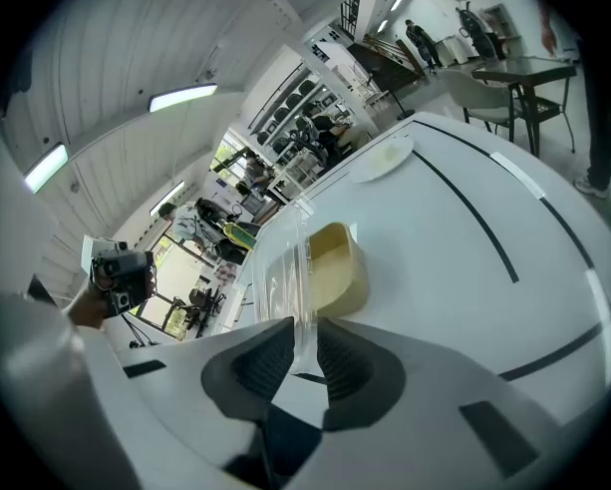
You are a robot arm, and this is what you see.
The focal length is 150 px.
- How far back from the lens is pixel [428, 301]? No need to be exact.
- Approx. 11 cm.
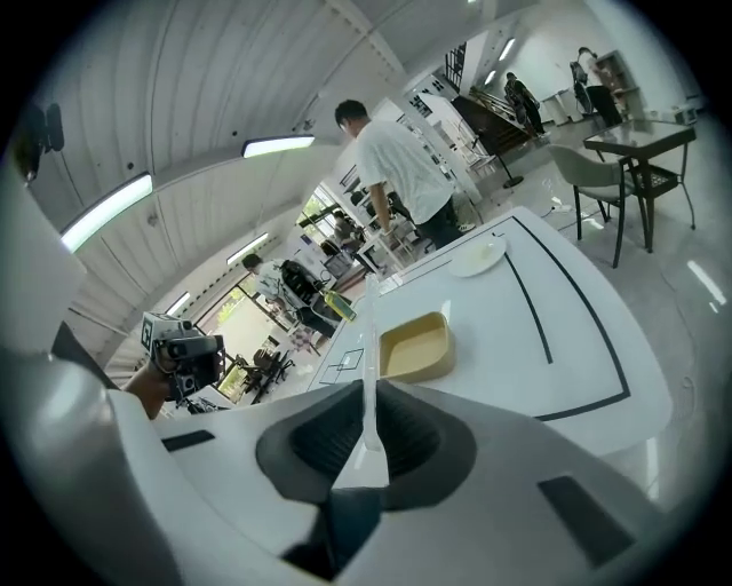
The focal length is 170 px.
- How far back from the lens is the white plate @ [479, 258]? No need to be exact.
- Approx. 38 cm.
